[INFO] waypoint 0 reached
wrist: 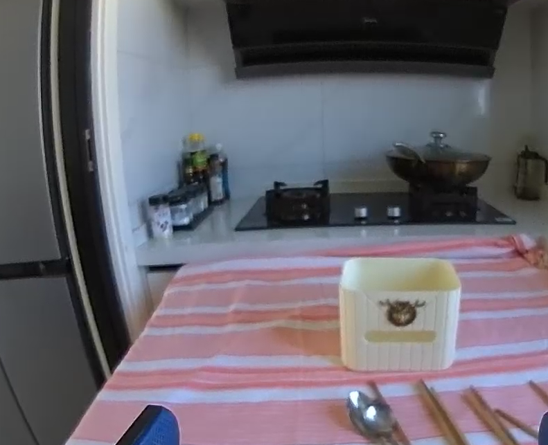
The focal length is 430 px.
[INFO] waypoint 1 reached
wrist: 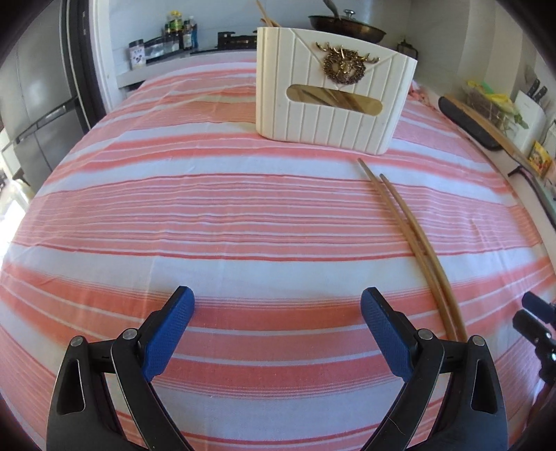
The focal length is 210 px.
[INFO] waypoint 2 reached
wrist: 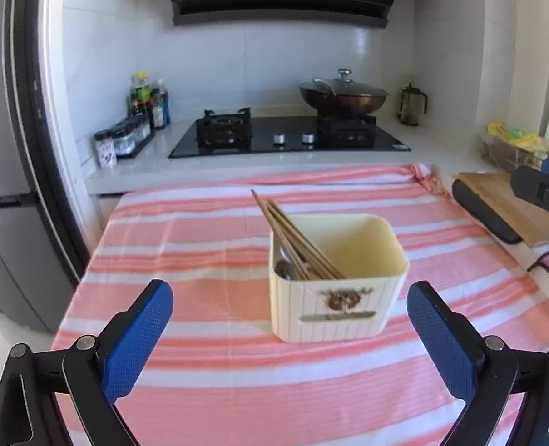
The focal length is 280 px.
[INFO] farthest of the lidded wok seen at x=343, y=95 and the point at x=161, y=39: the point at x=161, y=39
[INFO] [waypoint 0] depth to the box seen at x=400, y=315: 52.1 centimetres
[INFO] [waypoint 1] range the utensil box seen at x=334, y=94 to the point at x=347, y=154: 6.6 centimetres
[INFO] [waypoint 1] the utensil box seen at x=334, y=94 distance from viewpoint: 16.9 centimetres
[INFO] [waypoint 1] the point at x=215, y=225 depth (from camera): 14.5 centimetres
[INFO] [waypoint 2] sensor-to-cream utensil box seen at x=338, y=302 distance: 30.1 centimetres
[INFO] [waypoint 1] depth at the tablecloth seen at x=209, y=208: 15.5 centimetres
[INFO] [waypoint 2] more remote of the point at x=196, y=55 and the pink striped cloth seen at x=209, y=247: the point at x=196, y=55
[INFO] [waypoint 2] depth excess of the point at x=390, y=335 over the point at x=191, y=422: 9.5 centimetres
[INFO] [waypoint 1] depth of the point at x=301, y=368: 9.3 centimetres
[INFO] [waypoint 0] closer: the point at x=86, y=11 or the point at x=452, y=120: the point at x=86, y=11
